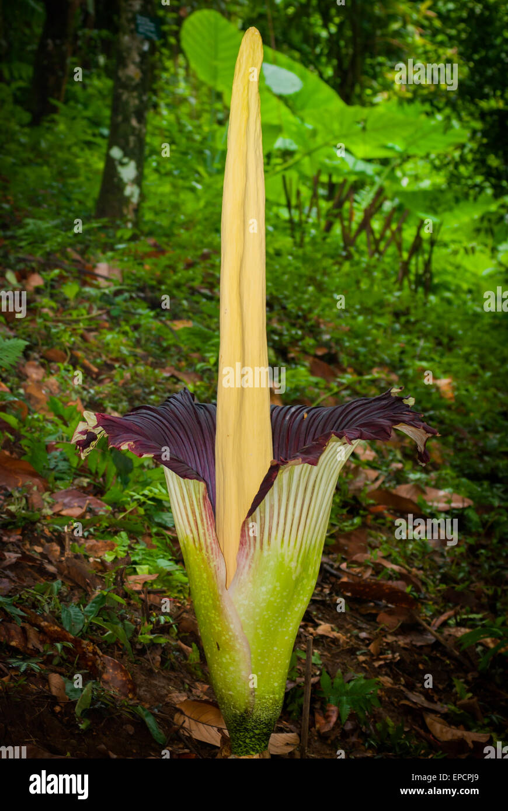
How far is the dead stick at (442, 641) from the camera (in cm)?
245.1
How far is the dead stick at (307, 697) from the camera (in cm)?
166.9
